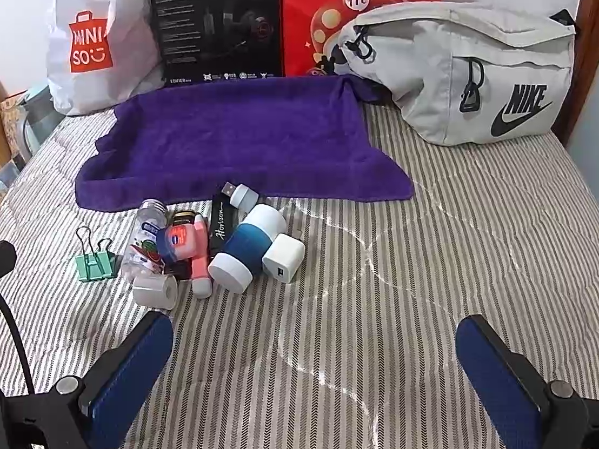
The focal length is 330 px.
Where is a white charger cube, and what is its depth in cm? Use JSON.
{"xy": [285, 255], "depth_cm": 26.9}
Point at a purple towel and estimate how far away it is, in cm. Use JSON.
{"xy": [294, 135], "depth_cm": 41.2}
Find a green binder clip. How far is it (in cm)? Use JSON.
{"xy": [96, 265], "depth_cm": 27.4}
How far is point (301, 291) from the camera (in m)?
0.275
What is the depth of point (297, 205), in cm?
34.0
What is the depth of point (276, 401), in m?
0.213
